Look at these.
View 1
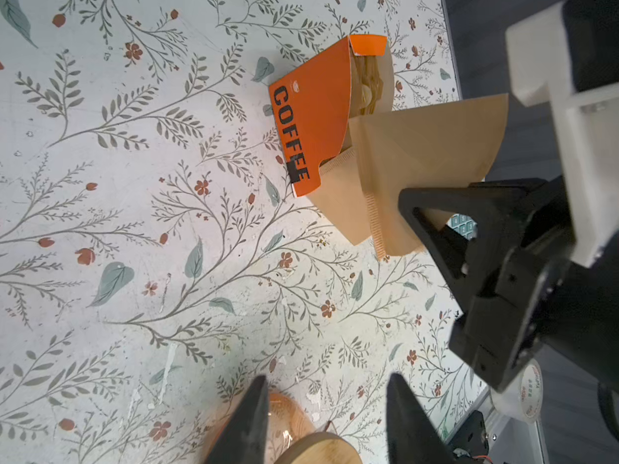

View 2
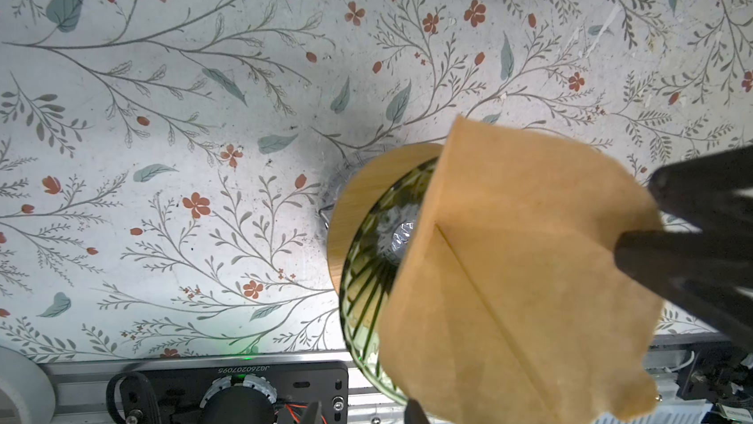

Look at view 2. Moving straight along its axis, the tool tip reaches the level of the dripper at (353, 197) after 0.080 m.
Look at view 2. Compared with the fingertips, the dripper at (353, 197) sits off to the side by 0.002 m left.
